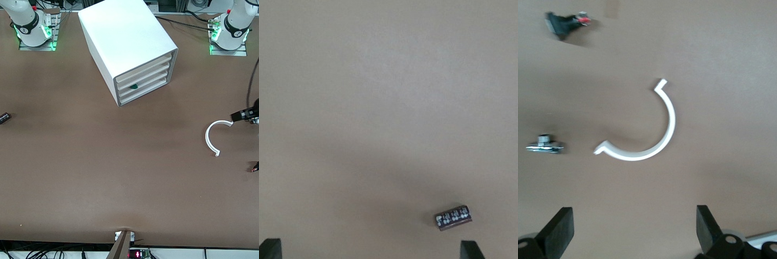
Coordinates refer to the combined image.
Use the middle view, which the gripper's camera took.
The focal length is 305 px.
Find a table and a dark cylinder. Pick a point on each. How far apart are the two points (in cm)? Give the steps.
Table: pixel (376, 65), depth ≈ 54.8 cm
Dark cylinder: pixel (453, 218), depth ≈ 54.0 cm
Gap in the image plane ≈ 30.7 cm
Depth gap = 54.8 - 54.0 = 0.8 cm
Total distance = sqrt(gap in the image plane^2 + depth gap^2) = sqrt(30.7^2 + 0.8^2) = 30.7 cm
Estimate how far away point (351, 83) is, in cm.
55.4
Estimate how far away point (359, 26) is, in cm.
54.3
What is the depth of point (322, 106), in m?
0.562
